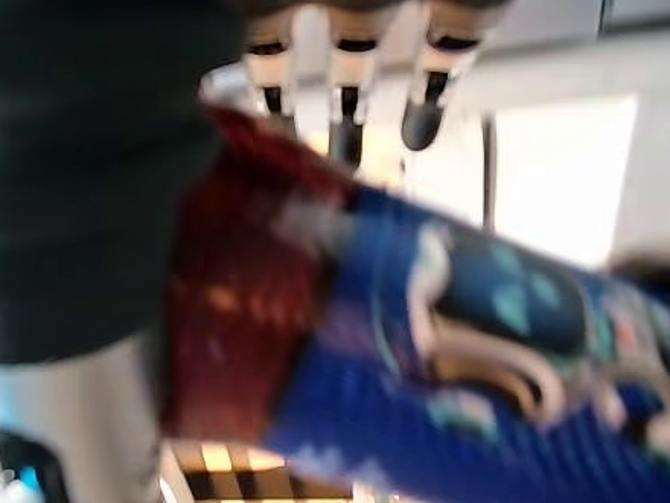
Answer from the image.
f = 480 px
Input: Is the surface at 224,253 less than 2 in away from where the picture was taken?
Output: no
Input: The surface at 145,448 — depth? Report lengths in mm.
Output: 74
